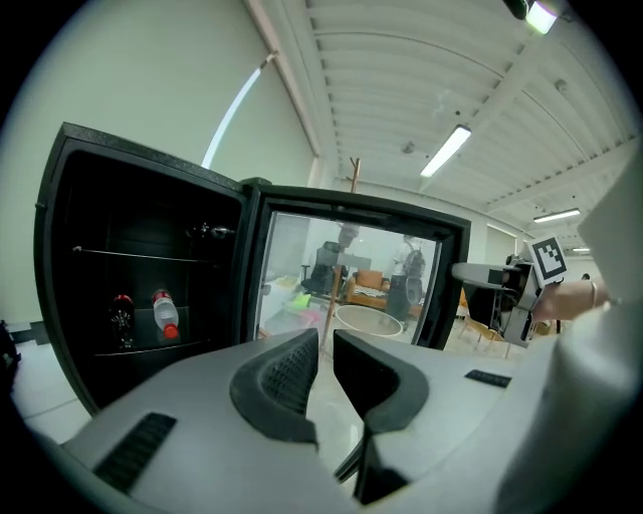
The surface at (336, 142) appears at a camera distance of 236.9 cm.
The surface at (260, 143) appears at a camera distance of 110.5 cm.
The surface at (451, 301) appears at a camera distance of 17.7 cm.
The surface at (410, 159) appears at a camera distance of 226.9 cm.
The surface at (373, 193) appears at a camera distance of 341.3 cm.
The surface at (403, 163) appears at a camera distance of 245.5 cm.
